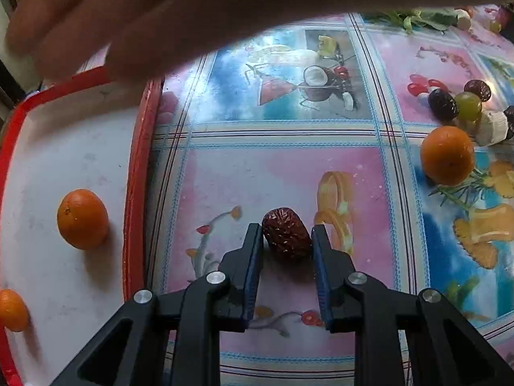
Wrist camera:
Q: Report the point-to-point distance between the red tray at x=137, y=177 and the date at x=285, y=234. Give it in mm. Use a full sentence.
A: The vector from the red tray at x=137, y=177 to the date at x=285, y=234 has a length of 79 mm.
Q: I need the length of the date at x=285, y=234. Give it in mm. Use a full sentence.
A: At its longest, the date at x=285, y=234 measures roughly 27 mm.
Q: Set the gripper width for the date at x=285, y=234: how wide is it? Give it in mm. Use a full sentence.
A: The true width of the date at x=285, y=234 is 19 mm.
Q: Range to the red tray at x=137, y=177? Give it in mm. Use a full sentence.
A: The red tray at x=137, y=177 is at a depth of 109 mm.
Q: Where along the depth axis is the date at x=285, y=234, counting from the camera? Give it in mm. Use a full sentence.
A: The distance from the camera to the date at x=285, y=234 comes out to 107 mm.
